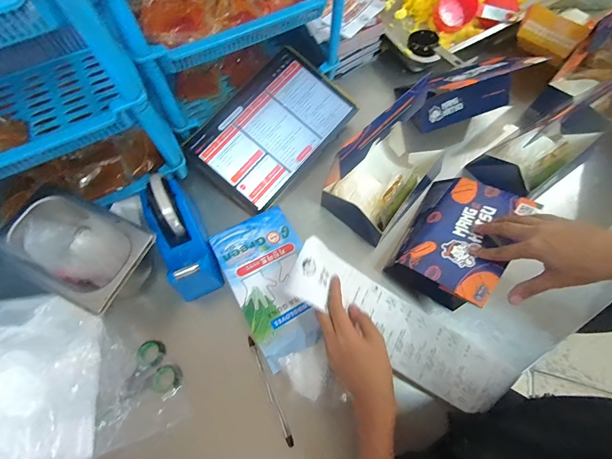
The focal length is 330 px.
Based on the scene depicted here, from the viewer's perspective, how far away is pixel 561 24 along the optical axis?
535 millimetres

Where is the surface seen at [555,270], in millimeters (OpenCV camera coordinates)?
(254, 42, 344)

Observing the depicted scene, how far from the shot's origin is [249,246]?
47.1 cm

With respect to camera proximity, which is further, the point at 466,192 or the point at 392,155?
the point at 392,155

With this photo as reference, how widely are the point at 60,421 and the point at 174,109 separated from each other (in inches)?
16.54

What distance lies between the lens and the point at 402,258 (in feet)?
1.429

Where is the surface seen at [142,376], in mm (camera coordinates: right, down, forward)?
(-207, 187, 423)

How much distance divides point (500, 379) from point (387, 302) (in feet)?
0.542

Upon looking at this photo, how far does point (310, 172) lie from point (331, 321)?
260 millimetres

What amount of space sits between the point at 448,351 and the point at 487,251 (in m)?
0.133

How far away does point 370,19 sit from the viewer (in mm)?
543

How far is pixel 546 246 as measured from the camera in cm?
34.4

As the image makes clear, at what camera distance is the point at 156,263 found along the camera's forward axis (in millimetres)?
495

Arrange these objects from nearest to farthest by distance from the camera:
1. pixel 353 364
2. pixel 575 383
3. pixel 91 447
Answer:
1. pixel 353 364
2. pixel 91 447
3. pixel 575 383

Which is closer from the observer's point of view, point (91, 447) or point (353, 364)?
point (353, 364)

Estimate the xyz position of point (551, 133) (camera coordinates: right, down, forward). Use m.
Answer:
(0.391, -0.154, 0.534)

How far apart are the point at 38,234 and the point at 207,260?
219mm

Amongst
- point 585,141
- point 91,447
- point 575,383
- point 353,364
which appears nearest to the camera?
point 353,364

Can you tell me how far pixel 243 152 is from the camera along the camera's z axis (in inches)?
20.56

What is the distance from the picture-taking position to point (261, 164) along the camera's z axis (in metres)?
0.526

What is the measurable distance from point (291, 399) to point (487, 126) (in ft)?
1.802

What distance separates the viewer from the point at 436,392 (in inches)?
15.97

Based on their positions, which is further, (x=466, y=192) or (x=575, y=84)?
(x=575, y=84)
